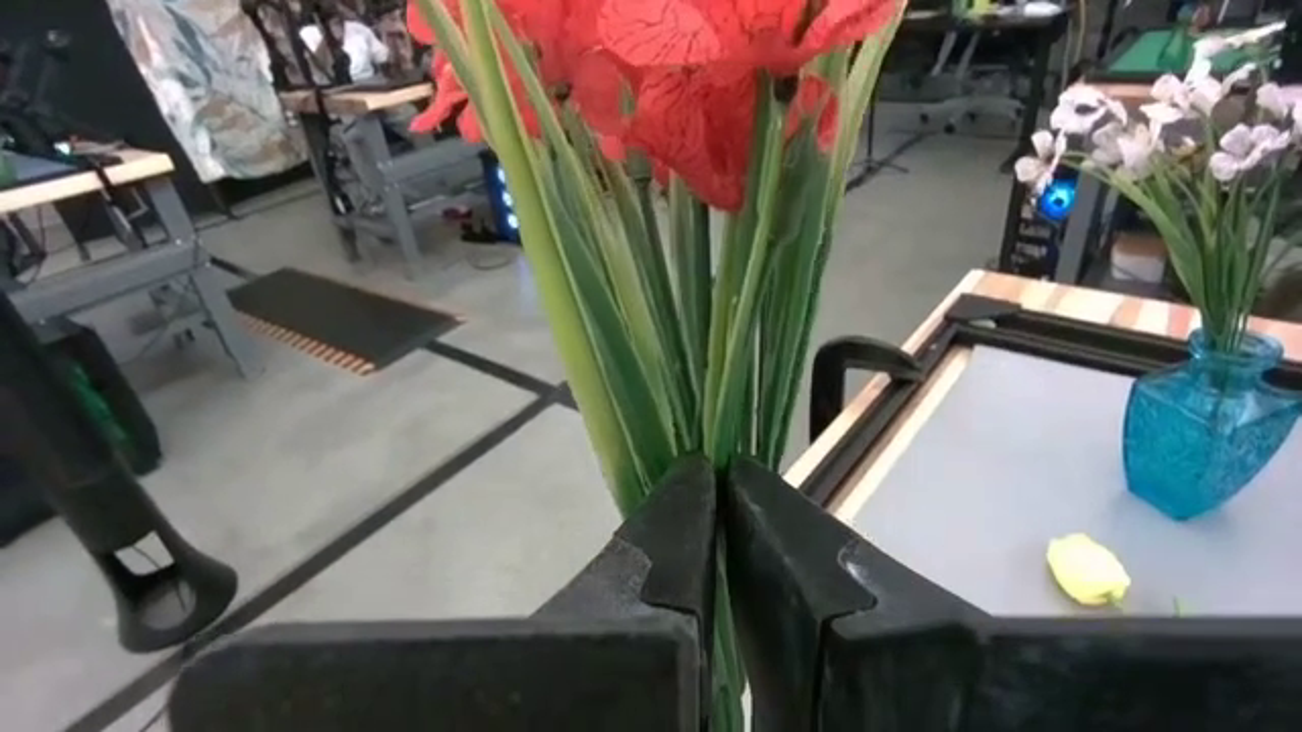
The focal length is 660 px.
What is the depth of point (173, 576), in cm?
158.0
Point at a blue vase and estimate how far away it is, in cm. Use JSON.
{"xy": [1209, 417], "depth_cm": 41.1}
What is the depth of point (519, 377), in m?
2.384
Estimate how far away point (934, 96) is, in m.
4.230
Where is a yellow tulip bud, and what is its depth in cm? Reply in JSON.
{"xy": [1087, 568], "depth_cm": 40.2}
